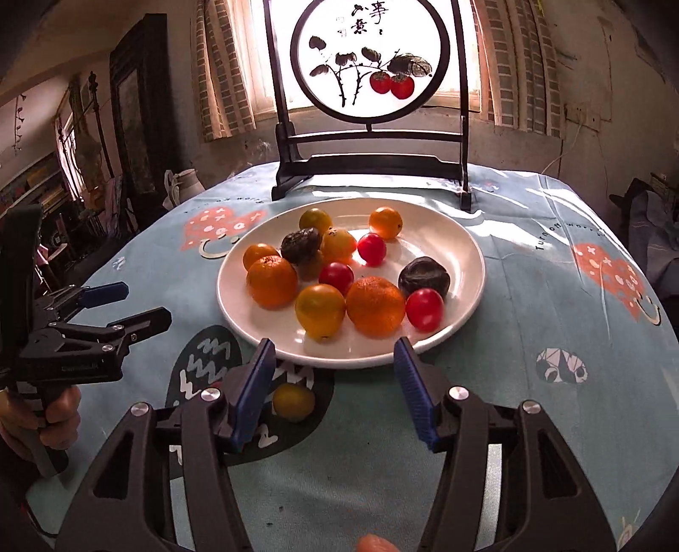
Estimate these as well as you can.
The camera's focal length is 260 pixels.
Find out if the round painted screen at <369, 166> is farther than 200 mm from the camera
yep
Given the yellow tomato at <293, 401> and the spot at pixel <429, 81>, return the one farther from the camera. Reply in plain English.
The spot at pixel <429, 81> is deeper.
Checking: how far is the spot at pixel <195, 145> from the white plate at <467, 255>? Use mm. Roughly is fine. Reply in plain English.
About 1594 mm.
